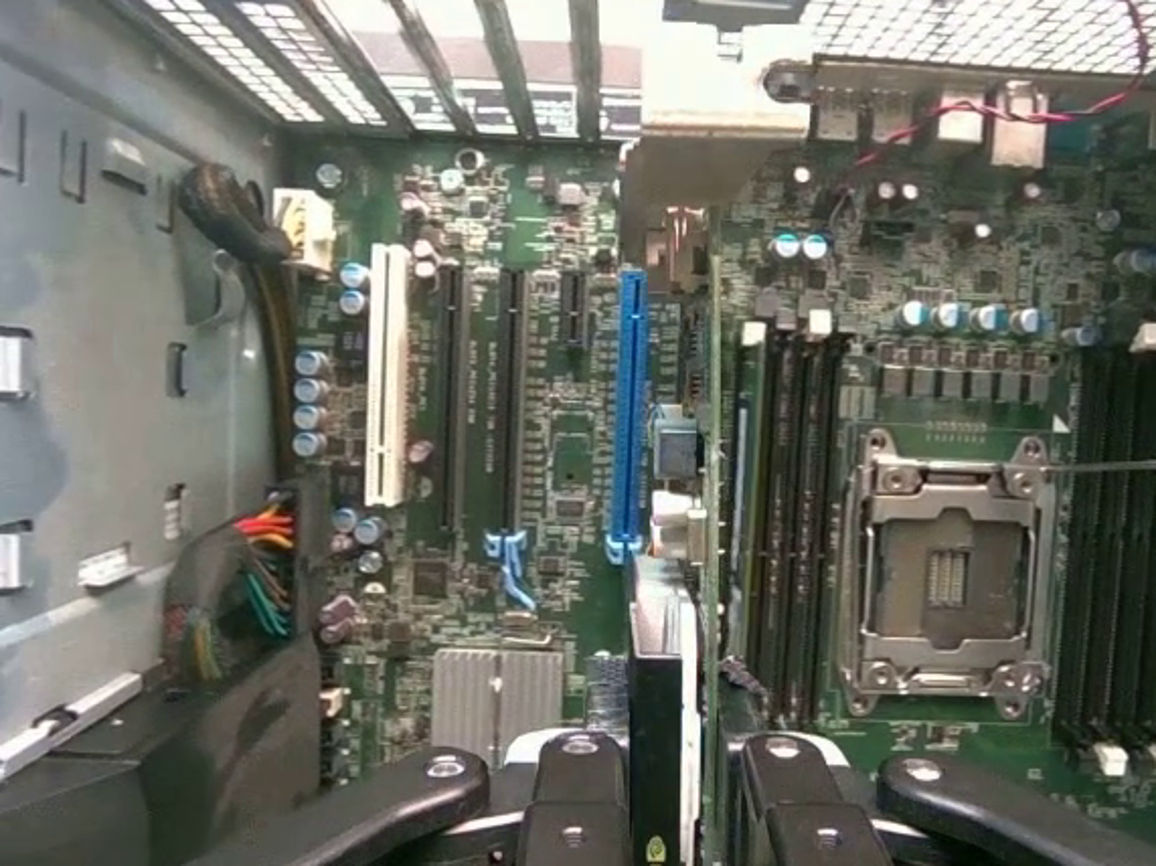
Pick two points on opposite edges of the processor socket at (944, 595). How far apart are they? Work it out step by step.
Real size ≈ 8.3 cm
Edges: (939, 695), (951, 463)
Size in pixels = √((951 − 939)² + (695 − 463)²) = 232 px
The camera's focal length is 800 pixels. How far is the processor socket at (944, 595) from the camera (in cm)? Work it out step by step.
Distance = focal length × real size / size in pixels = 800 × 8.3 / 232 = 28.6 cm
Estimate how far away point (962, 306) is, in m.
0.278
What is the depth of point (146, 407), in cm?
20.1
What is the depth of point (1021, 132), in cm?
24.6
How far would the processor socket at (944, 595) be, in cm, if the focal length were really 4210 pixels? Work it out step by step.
Distance = focal length × real size / size in pixels = 4210 × 8.3 / 232 = 150.6 cm
